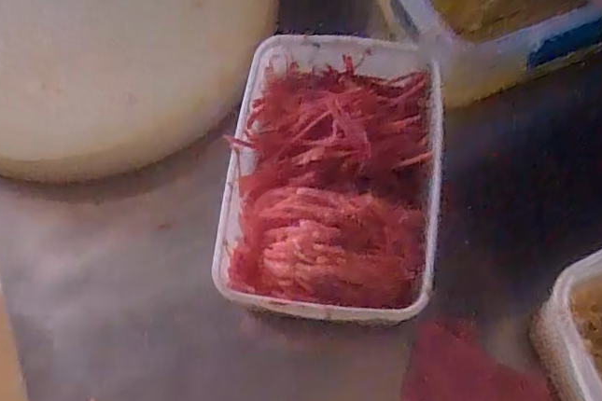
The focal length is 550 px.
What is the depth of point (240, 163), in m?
0.459
